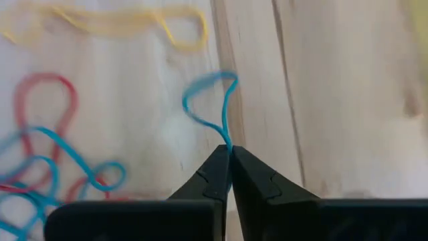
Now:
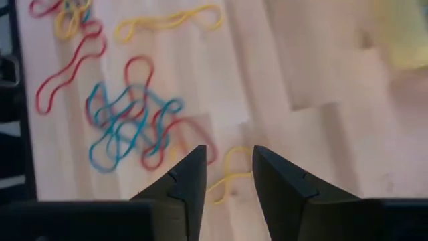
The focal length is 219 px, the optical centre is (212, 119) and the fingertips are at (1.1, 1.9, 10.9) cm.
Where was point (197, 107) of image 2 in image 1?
[152, 180]
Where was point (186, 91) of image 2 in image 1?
[134, 148]
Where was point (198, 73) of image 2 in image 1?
[157, 122]
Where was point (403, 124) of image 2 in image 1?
out of view
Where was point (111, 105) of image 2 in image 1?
out of view
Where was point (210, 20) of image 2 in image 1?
[188, 37]
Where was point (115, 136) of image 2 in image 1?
out of view
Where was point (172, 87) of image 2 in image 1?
[110, 139]
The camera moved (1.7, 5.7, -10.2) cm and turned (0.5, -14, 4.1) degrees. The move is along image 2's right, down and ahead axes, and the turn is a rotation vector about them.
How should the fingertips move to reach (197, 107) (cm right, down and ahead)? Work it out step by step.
In image 1: (152, 180)
Lens distortion: small
Without the rotation = (152, 180) rotated by (-0.5, 14, -4.1) degrees = (211, 182)
Parallax in y = 182 - 107 = 75 px
Pixels from centre = 182 - 119 = 63 px
Depth = (focal length * move down - pixels from centre * move ahead) / parallax = (219 * 5.7 - 63 * (-10.2)) / 75 = (1248.3 - (-642.6)) / 75 = 1890.9 / 75 = 25.2 cm
Right of the camera = (x - centre x) * depth / focal length = (197 - 212) * 25.2 / 219 = -1.7 cm
Down from the camera = (y - centre y) * depth / focal length = (107 - 119) * 25.2 / 219 = -1.4 cm
Offset = (right, down, depth) - fingertips = (-1.7, -1.4, 25.2) - (1.1, 1.9, 10.9) = (-2.8, -3.3, 14.3) cm
If I closed now, would that point be between the fingertips? no
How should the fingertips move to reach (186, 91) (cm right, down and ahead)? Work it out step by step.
In image 1: (134, 148)
Lens distortion: small
Without the rotation = (134, 148) rotated by (-0.5, 14, -4.1) degrees = (193, 152)
Parallax in y = 152 - 91 = 61 px
Pixels from centre = 152 - 119 = 33 px
Depth = (focal length * move down - pixels from centre * move ahead) / parallax = (219 * 5.7 - 33 * (-10.2)) / 61 = (1248.3 - (-336.6)) / 61 = 1584.9 / 61 = 26.0 cm
Right of the camera = (x - centre x) * depth / focal length = (186 - 212) * 26.0 / 219 = -3.1 cm
Down from the camera = (y - centre y) * depth / focal length = (91 - 119) * 26.0 / 219 = -3.3 cm
Offset = (right, down, depth) - fingertips = (-3.1, -3.3, 26.0) - (1.1, 1.9, 10.9) = (-4.2, -5.2, 15.1) cm
If I closed now, would that point be between the fingertips? no
